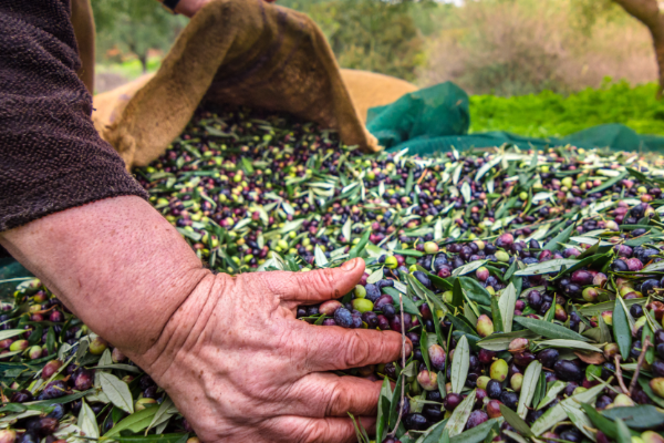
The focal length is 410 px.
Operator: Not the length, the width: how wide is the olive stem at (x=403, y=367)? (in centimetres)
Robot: 0.2 centimeters
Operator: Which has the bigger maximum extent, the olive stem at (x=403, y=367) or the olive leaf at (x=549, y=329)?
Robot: the olive stem
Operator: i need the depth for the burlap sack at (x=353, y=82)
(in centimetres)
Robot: 100.5 centimeters
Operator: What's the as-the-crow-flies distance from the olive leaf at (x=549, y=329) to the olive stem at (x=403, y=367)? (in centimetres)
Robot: 10.0 centimeters
